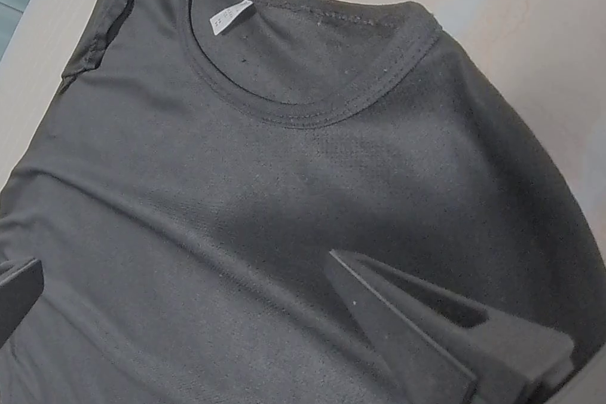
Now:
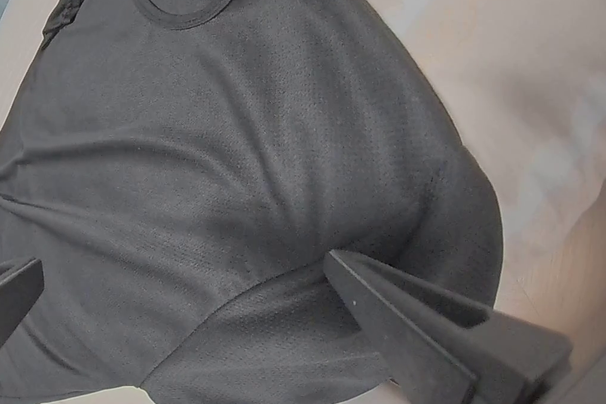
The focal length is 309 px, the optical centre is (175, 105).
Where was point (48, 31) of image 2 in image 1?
[67, 75]
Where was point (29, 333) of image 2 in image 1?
out of view
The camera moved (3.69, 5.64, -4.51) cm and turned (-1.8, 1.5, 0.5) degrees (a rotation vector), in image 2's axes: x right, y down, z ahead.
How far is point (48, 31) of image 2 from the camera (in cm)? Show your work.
Match in image 1: (67, 75)
Lens distortion: too large to triangulate
Estimated depth: about 42.7 cm
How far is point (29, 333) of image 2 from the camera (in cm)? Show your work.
Match in image 1: out of view, so can't triangulate
Estimated depth: about 23.9 cm
